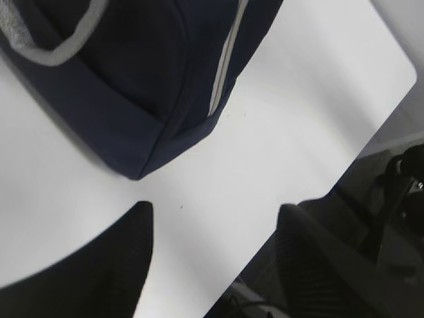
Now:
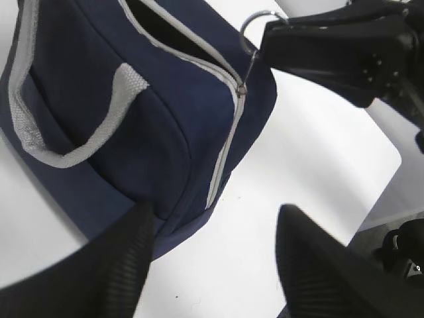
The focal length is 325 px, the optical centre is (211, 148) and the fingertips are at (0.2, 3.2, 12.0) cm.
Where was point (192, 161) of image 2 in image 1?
[190, 48]
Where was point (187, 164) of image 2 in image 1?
[185, 49]
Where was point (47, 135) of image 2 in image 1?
[34, 31]
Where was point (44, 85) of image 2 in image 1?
out of view
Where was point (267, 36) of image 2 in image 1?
out of view
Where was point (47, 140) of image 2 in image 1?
[35, 37]
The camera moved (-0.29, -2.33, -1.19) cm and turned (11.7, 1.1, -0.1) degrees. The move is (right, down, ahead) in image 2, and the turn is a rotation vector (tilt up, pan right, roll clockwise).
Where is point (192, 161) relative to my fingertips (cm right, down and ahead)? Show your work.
Same point in image 1: (190, 48)
Lens distortion: small
With the camera's turn undone = (190, 48) rotated by (-11.7, -1.1, 0.1) degrees = (185, 117)
Parallax in y = 117 - 161 = -44 px
Pixels from centre = 117 - 148 = -31 px
Depth = (focal length · move down - pixels from centre · move ahead) / parallax = (325 · (-2.33) - (-31) · (-1.19)) / (-44) = (-757.25 - 36.89) / (-44) = -794.14 / (-44) = 18.0 cm
Right of the camera = (x - centre x) · depth / focal length = (192 - 211) · 18.0 / 325 = -1.1 cm
Down from the camera = (y - centre y) · depth / focal length = (161 - 148) · 18.0 / 325 = 0.7 cm
From the fingertips = (right, down, depth) - fingertips = (-1.1, 0.7, 18.0) - (0.2, 3.2, 12.0) = (-1.3, -2.5, 6.0) cm
If I closed now, would that point be between the fingertips? no
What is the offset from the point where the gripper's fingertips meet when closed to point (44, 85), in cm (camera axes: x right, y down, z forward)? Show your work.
Same point in image 1: out of view, so can't triangulate
Estimated depth ≈ 24.3 cm
Right of the camera ≈ -12.3 cm
Down from the camera ≈ -4.7 cm
From the fingertips = (right, down, depth) - fingertips = (-12.3, -4.7, 24.3) - (0.2, 3.2, 12.0) = (-12.5, -7.9, 12.3) cm
If I closed now, would that point be between the fingertips? no
